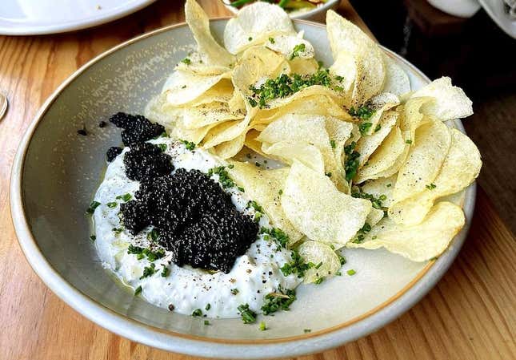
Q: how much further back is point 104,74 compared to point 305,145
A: 6.8 centimetres.
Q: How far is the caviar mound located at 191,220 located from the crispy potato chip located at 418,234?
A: Somewhere around 11.8 centimetres.
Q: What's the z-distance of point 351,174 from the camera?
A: Depth: 38.9 centimetres.
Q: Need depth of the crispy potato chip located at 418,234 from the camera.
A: I'd say 35.5 centimetres.
